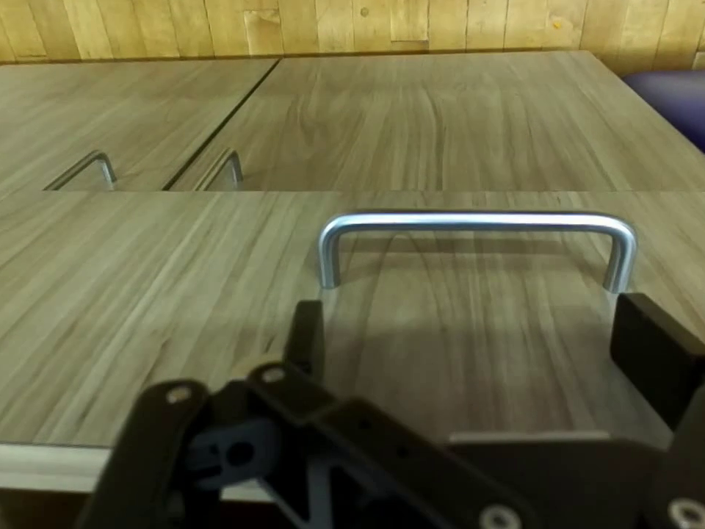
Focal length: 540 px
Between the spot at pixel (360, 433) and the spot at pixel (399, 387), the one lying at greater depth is the spot at pixel (399, 387).
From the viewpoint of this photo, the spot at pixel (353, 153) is 47.0cm away.
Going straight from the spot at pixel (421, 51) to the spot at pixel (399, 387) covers 76.9cm.
